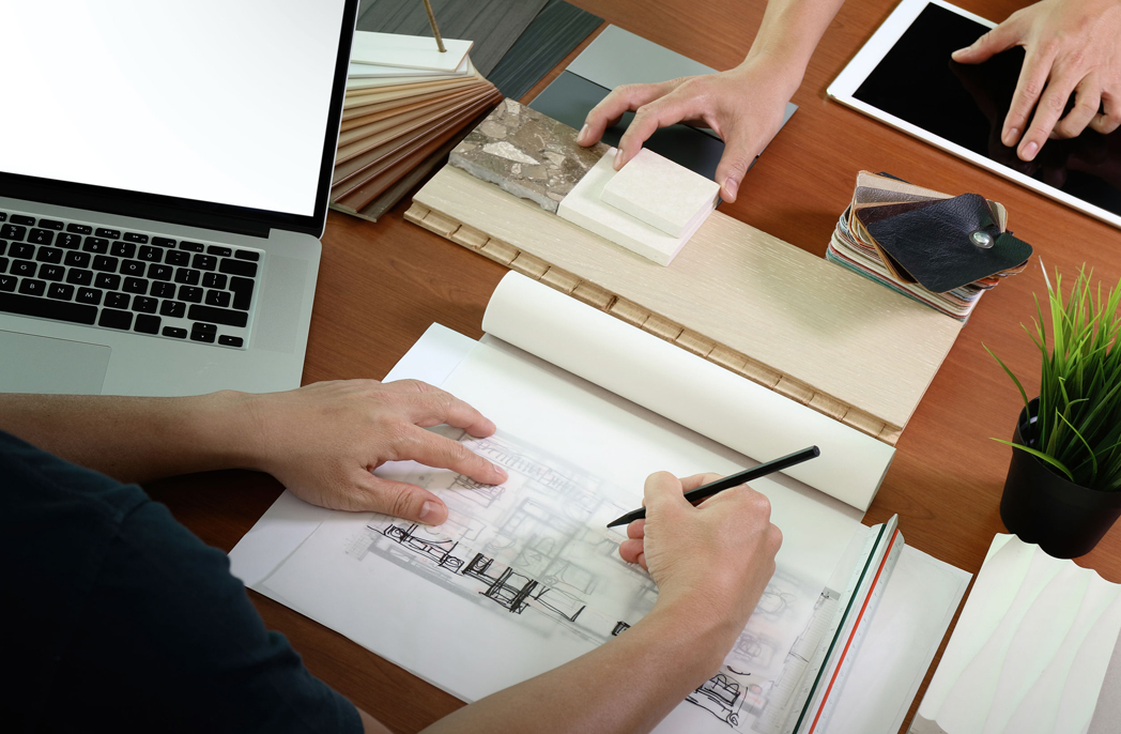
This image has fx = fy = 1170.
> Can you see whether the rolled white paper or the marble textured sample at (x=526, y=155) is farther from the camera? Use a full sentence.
Of the rolled white paper and the marble textured sample at (x=526, y=155), the one farther from the camera is the marble textured sample.
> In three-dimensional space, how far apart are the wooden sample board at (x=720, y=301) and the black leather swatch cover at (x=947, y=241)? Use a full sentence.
distance from the wooden sample board at (x=720, y=301) to the black leather swatch cover at (x=947, y=241) is roughly 17.0 centimeters
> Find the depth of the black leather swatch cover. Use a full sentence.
The distance from the camera to the black leather swatch cover is 85.7 centimeters.
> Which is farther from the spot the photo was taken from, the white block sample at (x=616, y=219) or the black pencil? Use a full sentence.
Between the white block sample at (x=616, y=219) and the black pencil, the more distant from the lens is the white block sample.
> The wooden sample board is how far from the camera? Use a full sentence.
The wooden sample board is at a depth of 88.7 centimeters.
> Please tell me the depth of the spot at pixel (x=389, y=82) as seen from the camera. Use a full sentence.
The image puts the spot at pixel (x=389, y=82) at a depth of 94.4 centimeters.
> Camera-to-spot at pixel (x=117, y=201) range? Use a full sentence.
The spot at pixel (x=117, y=201) appears at a camera distance of 86.1 centimeters.
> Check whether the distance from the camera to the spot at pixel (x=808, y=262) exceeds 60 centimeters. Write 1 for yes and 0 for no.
1
